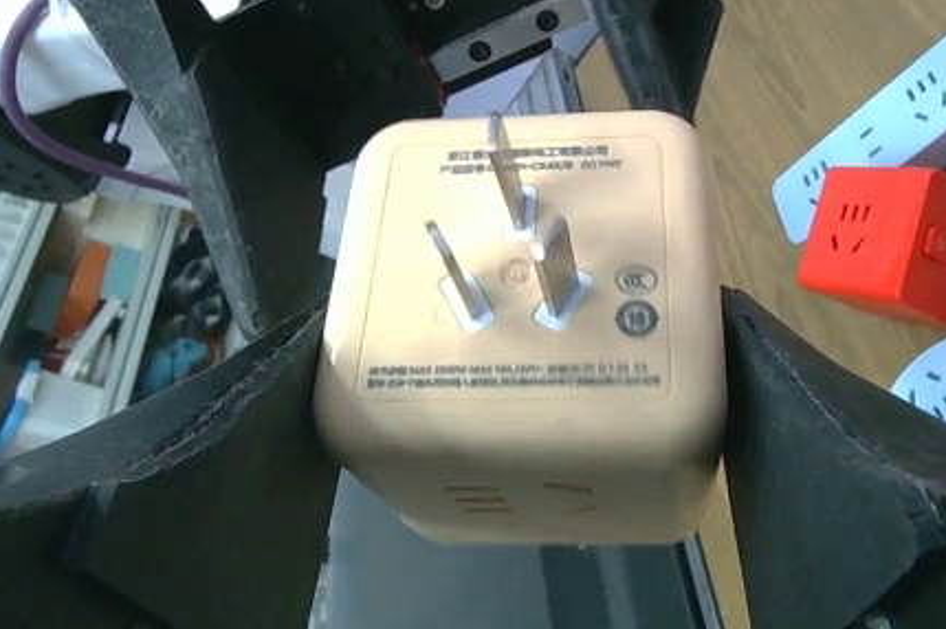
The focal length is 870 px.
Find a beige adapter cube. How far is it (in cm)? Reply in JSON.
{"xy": [513, 429], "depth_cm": 11.0}
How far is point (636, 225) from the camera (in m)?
0.122
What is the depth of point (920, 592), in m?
0.060
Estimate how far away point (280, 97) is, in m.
0.221
